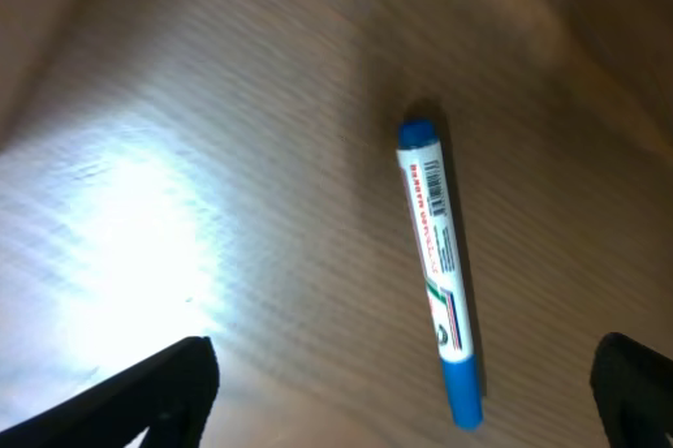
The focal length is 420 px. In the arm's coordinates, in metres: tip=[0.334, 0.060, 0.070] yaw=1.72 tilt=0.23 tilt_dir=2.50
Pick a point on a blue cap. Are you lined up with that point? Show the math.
Blue cap: pixel (417, 133)
Where the gripper would land: (366, 245)
Gap right in the image ≈ 0.017 m
Gap up in the image ≈ 0.046 m
Image right, in the arm's axes = (cos(yaw), sin(yaw)) = (cos(1.72), sin(1.72)) = (-0.149, 0.989)
Image up, in the arm's axes = (-sin(yaw), cos(yaw)) = (-0.989, -0.149)
Move = gap right * image right + gap up * image up = 0.017 * (-0.149, 0.989) + 0.046 * (-0.989, -0.149) = (-0.048, 0.010) m
New position = tip + move = (0.334, 0.060) + (-0.048, 0.010) = (0.286, 0.070) m
Distance to move = sqrt((-0.048)^2 + 0.010^2) = 0.049 m
Lined up (within 0.02 m)? 0.049 >= 0.02, so no
